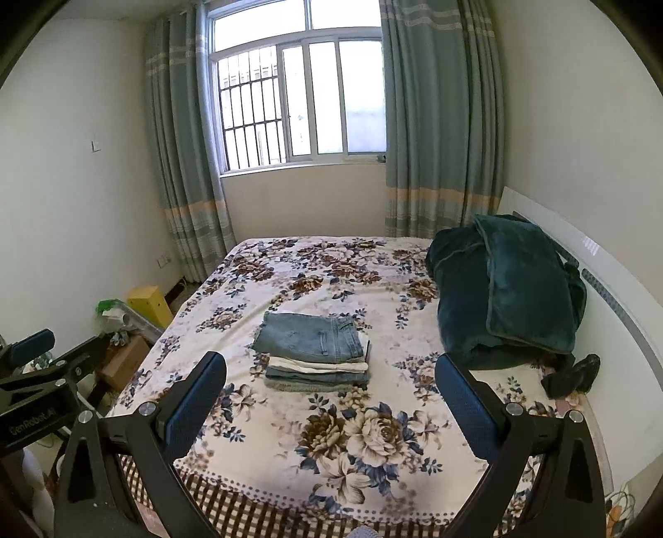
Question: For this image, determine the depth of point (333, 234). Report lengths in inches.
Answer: Point (333, 234) sits about 79.1 in away.

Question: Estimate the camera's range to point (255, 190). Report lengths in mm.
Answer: About 1904 mm from the camera.

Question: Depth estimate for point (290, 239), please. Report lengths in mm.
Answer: The depth is 1839 mm.

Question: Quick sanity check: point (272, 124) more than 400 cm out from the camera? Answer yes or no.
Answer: no

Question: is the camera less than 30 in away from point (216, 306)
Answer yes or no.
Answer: no

